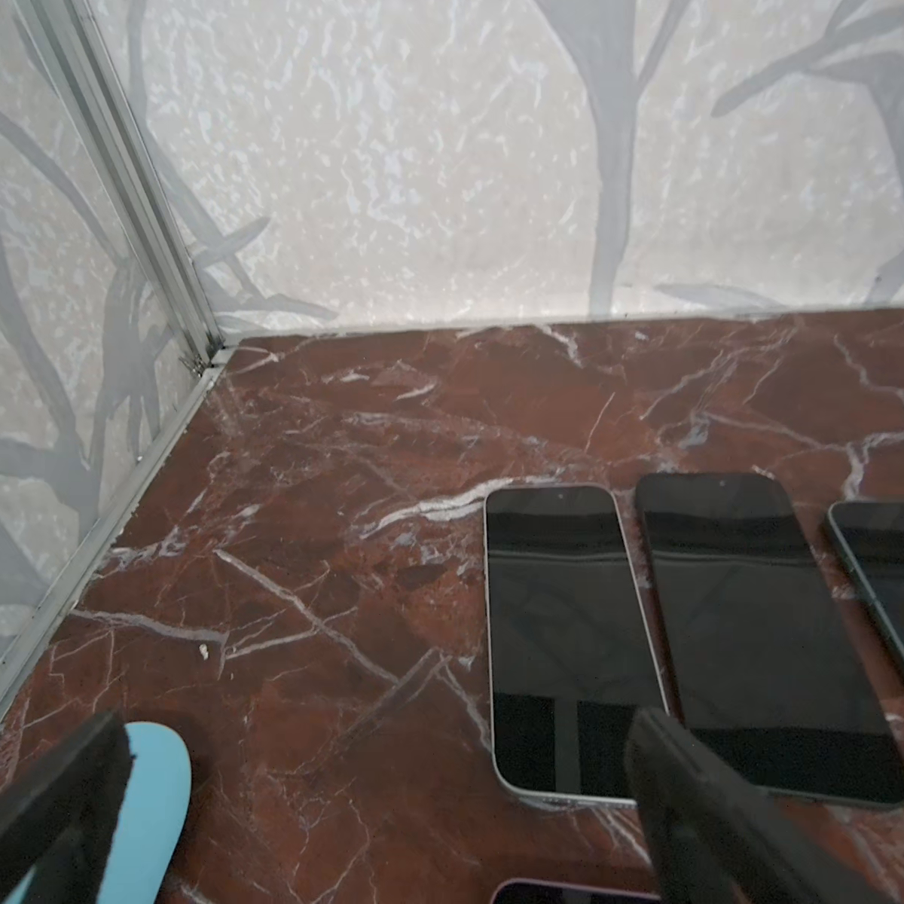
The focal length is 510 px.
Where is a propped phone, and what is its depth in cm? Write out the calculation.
Location: (570, 648)
Endpoints: (568, 486), (581, 798)
Size in the image = √((581 − 568)² + (798 − 486)²) = 312 px
True size ≈ 14.4 cm
Depth = focal length × true size / size in the image = 510 × 14.4 / 312 = 23.5 cm
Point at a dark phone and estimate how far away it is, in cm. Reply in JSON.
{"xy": [776, 694], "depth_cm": 20.7}
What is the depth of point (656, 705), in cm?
21.0
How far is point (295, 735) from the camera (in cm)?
23.4
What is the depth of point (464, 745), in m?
0.220
